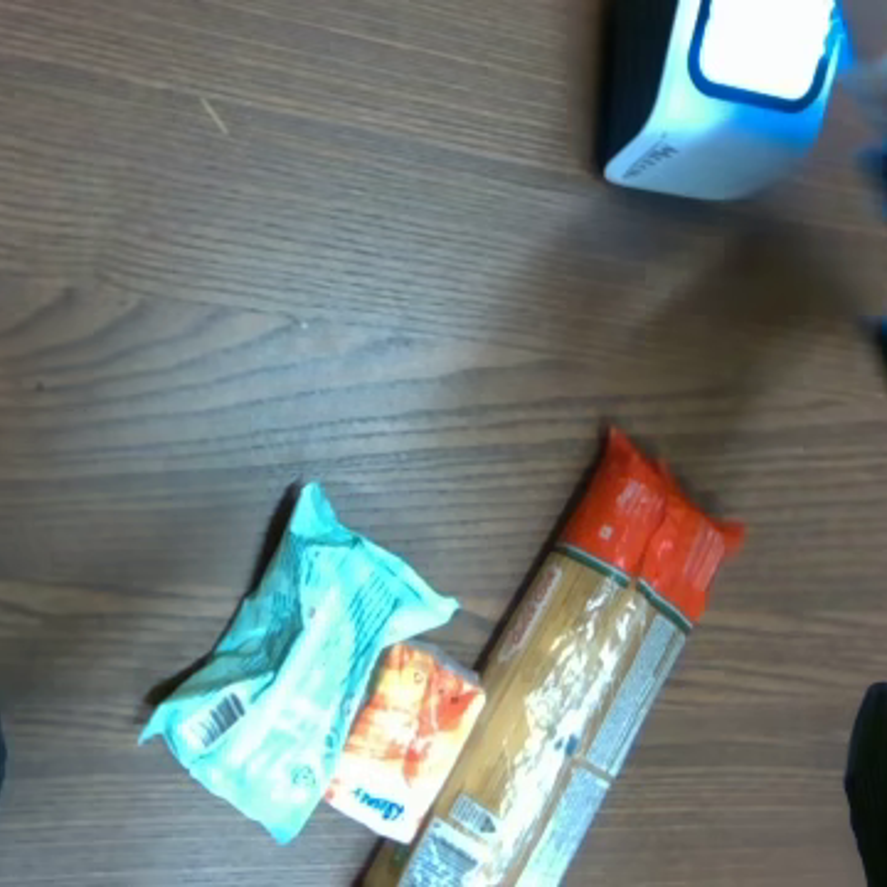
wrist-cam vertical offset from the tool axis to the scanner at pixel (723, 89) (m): 0.059 up
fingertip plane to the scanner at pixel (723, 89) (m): 0.312
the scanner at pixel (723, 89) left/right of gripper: right
